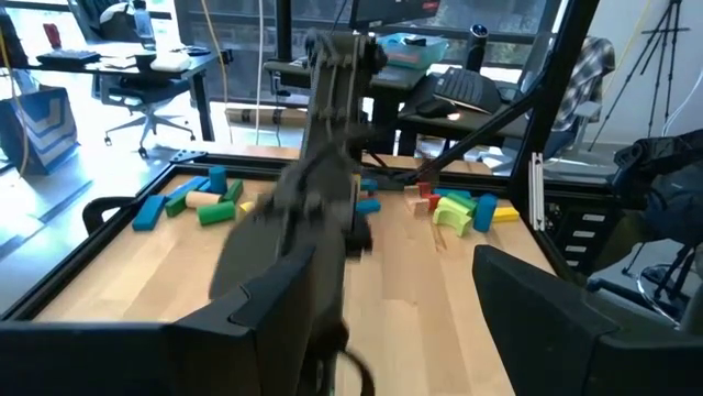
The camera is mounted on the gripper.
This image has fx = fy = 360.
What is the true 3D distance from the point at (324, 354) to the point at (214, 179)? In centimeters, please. 52.3 centimeters
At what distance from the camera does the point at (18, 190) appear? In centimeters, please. 219.8 centimeters
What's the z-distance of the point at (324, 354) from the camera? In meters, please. 0.207 meters
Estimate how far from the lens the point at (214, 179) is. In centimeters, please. 65.4 centimeters
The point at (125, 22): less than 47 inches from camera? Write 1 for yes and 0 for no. 0
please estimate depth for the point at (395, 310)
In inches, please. 18.6 inches
